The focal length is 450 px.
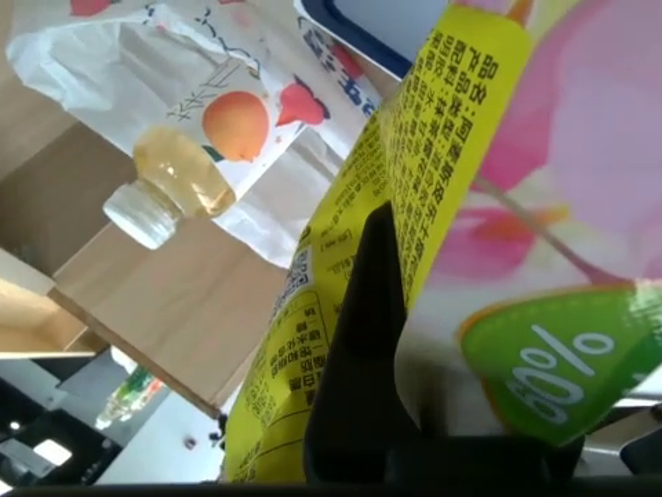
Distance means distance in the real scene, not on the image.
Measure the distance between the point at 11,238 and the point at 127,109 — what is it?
0.39 metres

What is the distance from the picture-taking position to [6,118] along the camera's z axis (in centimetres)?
58.5

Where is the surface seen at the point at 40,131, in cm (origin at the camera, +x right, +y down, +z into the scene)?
(-40.1, -16.2, 66.4)

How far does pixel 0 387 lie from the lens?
199.62 inches

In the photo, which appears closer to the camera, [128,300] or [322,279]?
[322,279]

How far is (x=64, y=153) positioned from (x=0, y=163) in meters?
0.08

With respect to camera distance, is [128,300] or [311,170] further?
[128,300]

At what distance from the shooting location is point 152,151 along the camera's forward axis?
0.28 m

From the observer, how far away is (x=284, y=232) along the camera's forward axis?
0.47 m

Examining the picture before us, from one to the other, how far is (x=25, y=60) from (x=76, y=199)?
0.43 metres

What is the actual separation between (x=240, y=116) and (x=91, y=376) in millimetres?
1977

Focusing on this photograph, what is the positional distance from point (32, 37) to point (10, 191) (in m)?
0.47

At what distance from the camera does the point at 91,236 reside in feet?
2.31

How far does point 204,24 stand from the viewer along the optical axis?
0.810ft

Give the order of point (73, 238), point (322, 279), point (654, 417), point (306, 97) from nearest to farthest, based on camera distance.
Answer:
point (322, 279) < point (306, 97) < point (654, 417) < point (73, 238)

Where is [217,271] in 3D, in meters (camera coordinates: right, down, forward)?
(-0.186, 0.038, 0.771)

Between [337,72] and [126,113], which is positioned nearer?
[337,72]

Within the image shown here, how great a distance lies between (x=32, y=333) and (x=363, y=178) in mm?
1501

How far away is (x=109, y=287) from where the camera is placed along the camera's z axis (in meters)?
0.71

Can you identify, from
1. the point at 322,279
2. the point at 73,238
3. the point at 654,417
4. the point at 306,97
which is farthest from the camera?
the point at 73,238

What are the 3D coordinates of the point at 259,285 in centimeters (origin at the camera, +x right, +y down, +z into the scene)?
(-11.9, 6.3, 79.1)

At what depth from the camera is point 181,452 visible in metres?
4.09

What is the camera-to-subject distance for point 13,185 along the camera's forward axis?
2.237 feet
